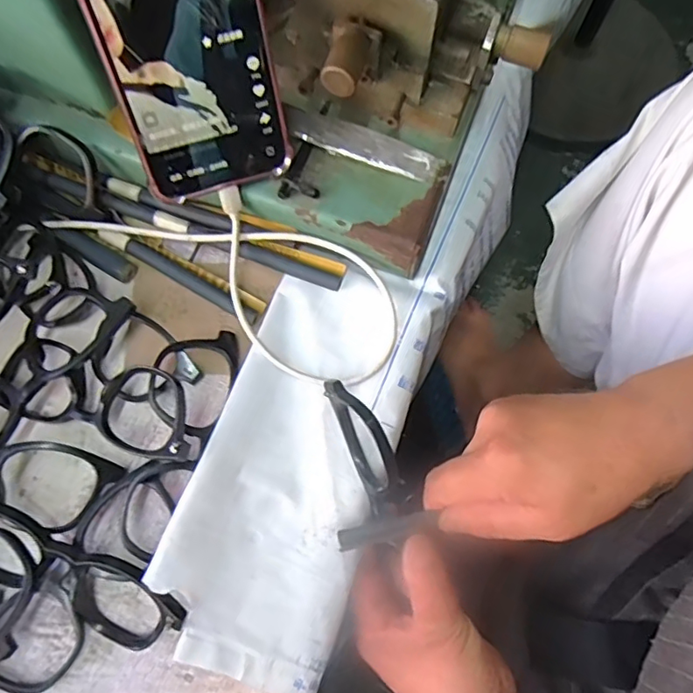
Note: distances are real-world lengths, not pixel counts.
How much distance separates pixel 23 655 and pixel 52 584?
41 mm

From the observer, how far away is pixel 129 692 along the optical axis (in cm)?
27.8

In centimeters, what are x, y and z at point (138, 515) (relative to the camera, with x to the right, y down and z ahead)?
(-11.6, 9.5, 30.5)

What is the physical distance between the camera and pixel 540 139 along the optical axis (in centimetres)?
125.9

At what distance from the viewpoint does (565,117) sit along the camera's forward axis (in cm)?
125.6

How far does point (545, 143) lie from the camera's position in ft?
4.126

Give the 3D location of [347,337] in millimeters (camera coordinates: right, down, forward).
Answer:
(1, -5, 332)

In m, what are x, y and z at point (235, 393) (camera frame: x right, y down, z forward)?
(-0.062, 0.026, 0.311)

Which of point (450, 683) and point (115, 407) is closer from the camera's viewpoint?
point (450, 683)

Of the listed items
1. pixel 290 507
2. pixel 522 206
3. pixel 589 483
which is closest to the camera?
pixel 589 483

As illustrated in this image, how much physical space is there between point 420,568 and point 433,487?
0.040 m

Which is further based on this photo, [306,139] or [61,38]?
[306,139]

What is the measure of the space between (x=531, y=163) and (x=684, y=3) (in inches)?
23.32

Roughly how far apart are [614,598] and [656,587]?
0.022m

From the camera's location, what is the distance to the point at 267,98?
290 millimetres

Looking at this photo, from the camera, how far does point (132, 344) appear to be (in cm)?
33.7

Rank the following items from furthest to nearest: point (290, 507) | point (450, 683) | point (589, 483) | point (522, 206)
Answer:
point (522, 206)
point (290, 507)
point (450, 683)
point (589, 483)

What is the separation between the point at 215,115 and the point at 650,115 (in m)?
0.301

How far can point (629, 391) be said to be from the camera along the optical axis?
26.4 centimetres

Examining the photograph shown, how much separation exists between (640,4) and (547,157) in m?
0.461

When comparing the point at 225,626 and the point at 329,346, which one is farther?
the point at 329,346

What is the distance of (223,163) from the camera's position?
0.302m

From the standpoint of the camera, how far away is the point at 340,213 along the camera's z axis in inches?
12.43
